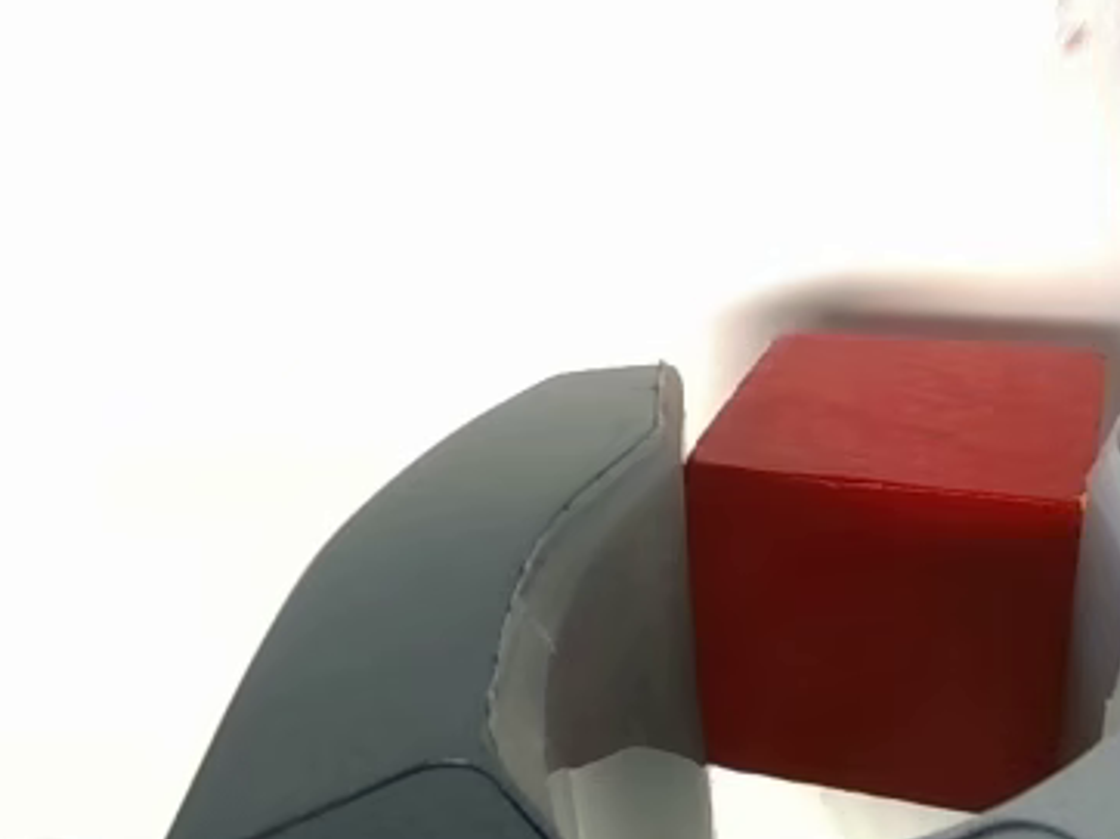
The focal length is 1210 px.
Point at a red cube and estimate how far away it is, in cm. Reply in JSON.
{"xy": [886, 487], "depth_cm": 11.5}
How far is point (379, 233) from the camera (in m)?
0.189
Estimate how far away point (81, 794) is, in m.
0.299
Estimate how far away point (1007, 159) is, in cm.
15.2
